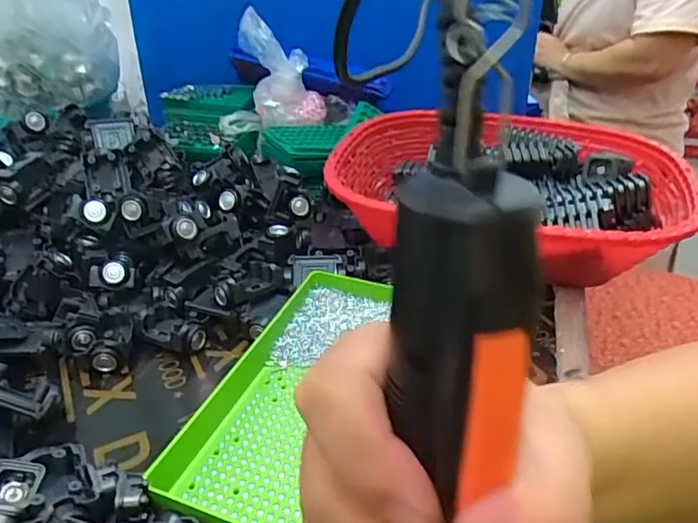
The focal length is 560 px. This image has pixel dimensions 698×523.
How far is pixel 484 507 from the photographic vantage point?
0.437 feet

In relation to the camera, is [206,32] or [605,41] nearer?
[206,32]

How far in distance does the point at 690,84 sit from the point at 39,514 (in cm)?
123.5

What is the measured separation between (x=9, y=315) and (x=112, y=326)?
3.57 inches

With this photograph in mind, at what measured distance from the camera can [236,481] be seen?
0.358m

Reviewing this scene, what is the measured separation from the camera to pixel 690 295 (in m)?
0.986

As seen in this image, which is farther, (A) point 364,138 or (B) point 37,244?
(A) point 364,138

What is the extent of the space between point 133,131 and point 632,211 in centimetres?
51.6

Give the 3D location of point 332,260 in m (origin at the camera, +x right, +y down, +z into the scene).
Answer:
(-0.016, -0.001, 0.545)

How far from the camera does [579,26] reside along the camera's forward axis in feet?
3.549

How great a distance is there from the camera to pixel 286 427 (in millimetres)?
395

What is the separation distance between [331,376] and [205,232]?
40.7 cm

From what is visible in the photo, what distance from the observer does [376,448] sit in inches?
5.76

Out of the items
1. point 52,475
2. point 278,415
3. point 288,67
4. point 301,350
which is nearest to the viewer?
point 52,475

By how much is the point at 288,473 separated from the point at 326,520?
21.8 cm

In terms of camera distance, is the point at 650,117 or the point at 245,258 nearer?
the point at 245,258

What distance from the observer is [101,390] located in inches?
17.77

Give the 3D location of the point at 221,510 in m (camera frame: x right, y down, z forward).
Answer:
(-0.078, 0.152, 0.342)

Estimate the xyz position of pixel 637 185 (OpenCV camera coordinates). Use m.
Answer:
(0.264, -0.070, 0.522)

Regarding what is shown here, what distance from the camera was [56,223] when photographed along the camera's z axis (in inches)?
20.90

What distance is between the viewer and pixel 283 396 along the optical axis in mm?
421

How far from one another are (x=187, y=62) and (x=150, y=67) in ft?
0.266

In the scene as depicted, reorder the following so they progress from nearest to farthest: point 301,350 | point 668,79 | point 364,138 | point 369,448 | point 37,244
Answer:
point 369,448 < point 301,350 < point 37,244 < point 364,138 < point 668,79
